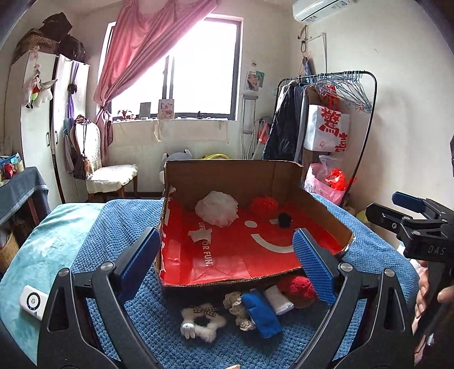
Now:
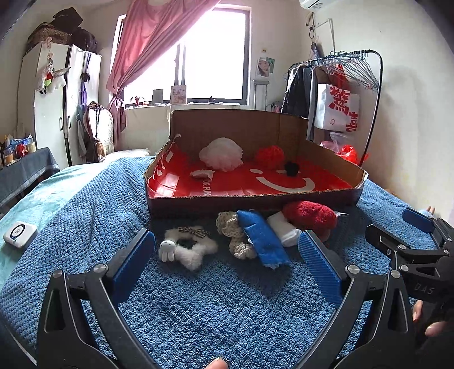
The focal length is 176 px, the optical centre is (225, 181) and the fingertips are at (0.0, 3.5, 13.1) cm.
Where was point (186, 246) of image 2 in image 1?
[202, 325]
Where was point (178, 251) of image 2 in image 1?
[198, 331]
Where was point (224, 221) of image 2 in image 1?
[230, 302]
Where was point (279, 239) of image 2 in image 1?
[274, 311]
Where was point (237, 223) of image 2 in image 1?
[241, 304]
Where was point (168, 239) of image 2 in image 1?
[188, 322]
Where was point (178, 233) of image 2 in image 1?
[194, 313]
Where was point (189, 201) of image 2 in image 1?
[199, 287]
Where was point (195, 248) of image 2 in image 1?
[210, 326]
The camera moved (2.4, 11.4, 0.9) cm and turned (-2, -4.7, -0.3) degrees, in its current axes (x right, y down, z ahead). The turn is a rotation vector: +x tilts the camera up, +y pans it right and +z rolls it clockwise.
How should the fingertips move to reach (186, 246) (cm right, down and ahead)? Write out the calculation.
Same point in image 1: (202, 325)
Lens distortion: too large to triangulate
Depth by eye ≈ 17.0 cm
Right of the camera ≈ -4.1 cm
Down from the camera ≈ 6.8 cm
From the fingertips = (right, down, depth) - fingertips = (-4.1, 6.8, 17.0) - (0.0, 3.5, 13.1) = (-4.1, 3.3, 3.9) cm
Between the fingers? no
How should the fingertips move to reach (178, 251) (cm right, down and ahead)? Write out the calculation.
Same point in image 1: (198, 331)
Lens distortion: too large to triangulate
Depth by eye ≈ 15.9 cm
Right of the camera ≈ -4.6 cm
Down from the camera ≈ 7.0 cm
From the fingertips = (right, down, depth) - fingertips = (-4.6, 7.0, 15.9) - (0.0, 3.5, 13.1) = (-4.6, 3.5, 2.8) cm
Between the fingers? no
